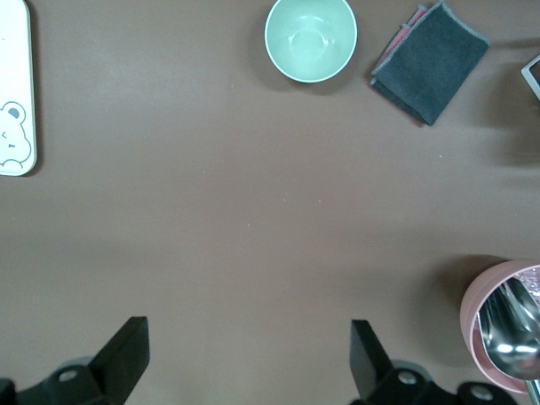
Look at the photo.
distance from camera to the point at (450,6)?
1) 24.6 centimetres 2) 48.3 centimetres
2) 48.3 centimetres
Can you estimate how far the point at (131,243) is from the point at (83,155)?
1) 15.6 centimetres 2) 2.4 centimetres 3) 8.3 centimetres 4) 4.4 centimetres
1) 15.6 centimetres
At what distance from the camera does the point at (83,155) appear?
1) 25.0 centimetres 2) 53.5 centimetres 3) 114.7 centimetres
2) 53.5 centimetres
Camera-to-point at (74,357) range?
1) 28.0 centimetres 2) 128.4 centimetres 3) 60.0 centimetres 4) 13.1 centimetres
3) 60.0 centimetres
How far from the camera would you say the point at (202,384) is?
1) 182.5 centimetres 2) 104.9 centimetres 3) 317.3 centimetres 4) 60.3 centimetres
4) 60.3 centimetres
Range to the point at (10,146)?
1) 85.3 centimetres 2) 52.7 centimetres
2) 52.7 centimetres
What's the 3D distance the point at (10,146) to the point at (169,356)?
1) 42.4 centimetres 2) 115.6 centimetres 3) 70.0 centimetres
1) 42.4 centimetres
